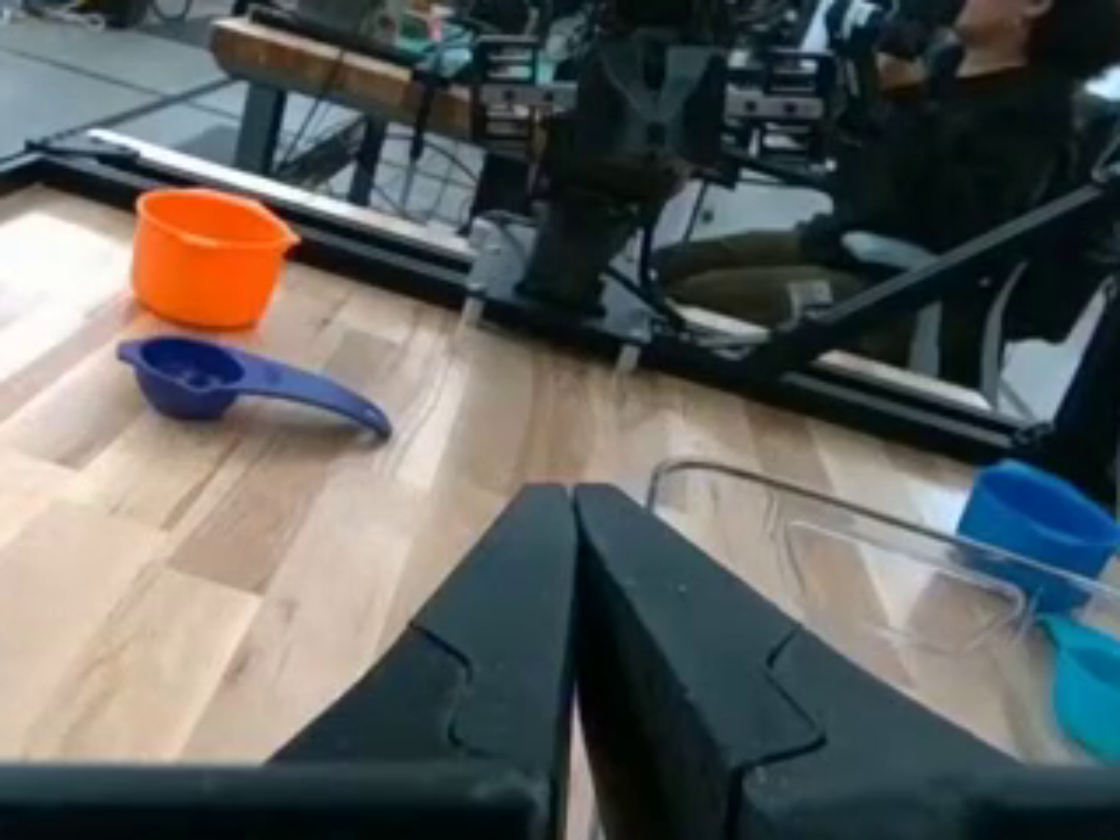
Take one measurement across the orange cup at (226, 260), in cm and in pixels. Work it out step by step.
Actual size ≈ 8.1 cm
Endpoints: (133, 251), (282, 266)
Size in the image = √((282 − 133)² + (266 − 251)²) = 150 px
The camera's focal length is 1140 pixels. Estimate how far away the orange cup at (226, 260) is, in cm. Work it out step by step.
Distance = focal length × actual size ÷ size in the image = 1140 × 8.1 ÷ 150 = 61.6 cm
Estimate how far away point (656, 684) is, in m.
0.074
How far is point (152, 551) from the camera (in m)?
0.423
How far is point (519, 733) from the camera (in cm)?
6.1
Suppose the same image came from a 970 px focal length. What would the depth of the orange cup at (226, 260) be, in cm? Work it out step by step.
Distance = focal length × actual size ÷ size in the image = 970 × 8.1 ÷ 150 = 52.4 cm
